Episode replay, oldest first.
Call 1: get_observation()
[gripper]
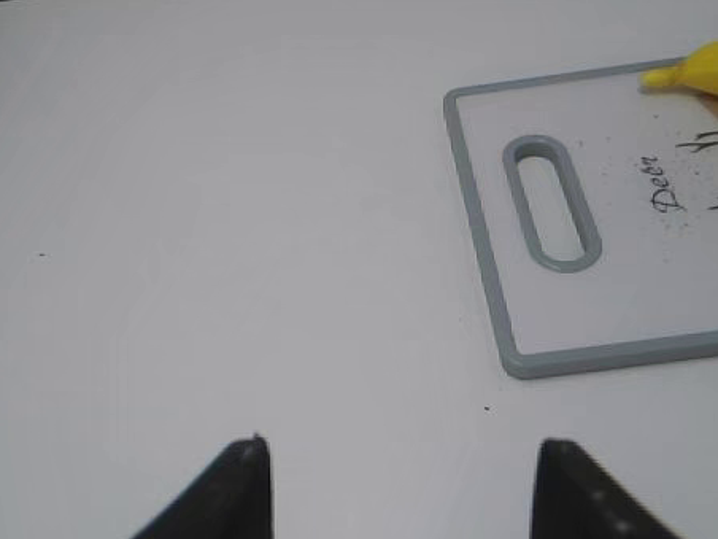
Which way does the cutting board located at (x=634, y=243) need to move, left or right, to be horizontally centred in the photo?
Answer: left
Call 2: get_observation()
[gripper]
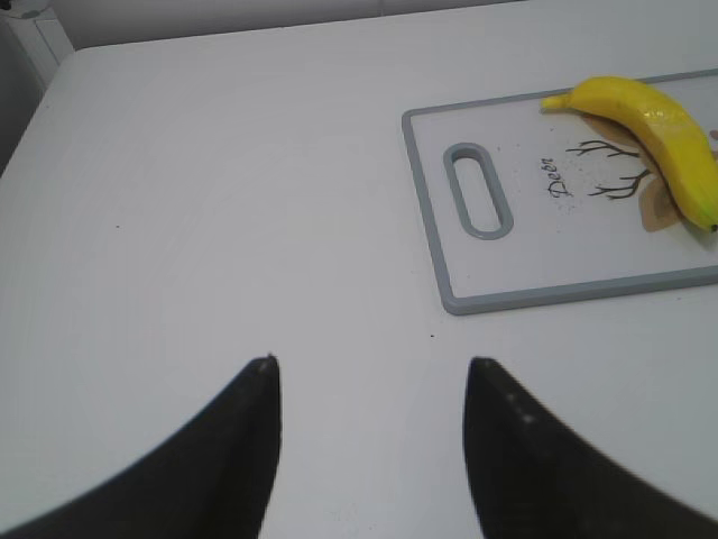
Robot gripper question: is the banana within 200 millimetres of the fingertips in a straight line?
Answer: no
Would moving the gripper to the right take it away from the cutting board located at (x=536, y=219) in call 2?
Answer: no
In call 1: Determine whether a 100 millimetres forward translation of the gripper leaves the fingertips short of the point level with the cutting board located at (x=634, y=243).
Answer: yes
